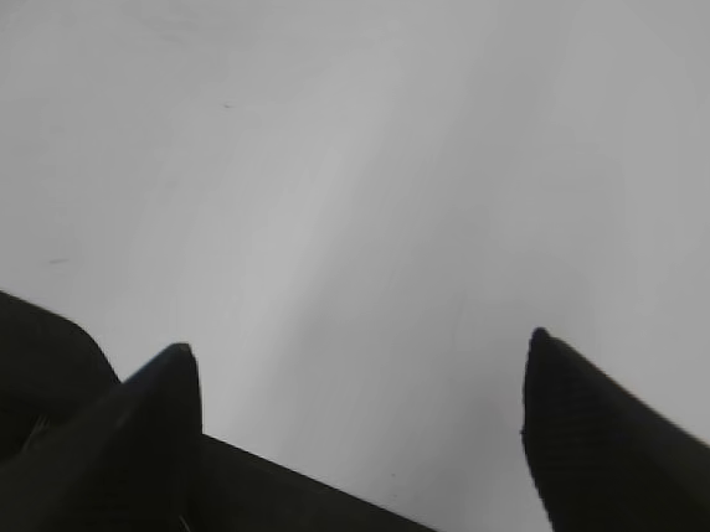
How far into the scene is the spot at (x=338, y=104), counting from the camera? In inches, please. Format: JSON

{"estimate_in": 14}

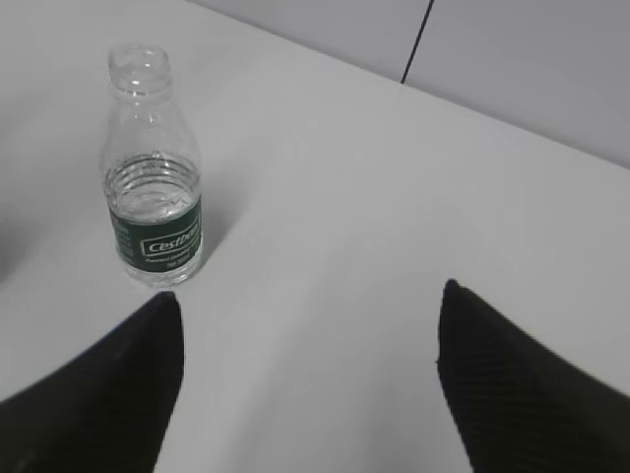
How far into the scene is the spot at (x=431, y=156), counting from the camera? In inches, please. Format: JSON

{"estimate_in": 19}

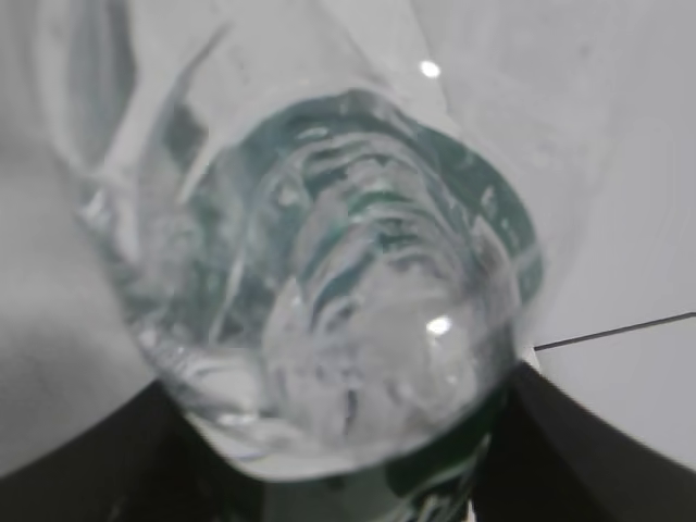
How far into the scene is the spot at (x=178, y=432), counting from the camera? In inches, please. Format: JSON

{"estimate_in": 3}

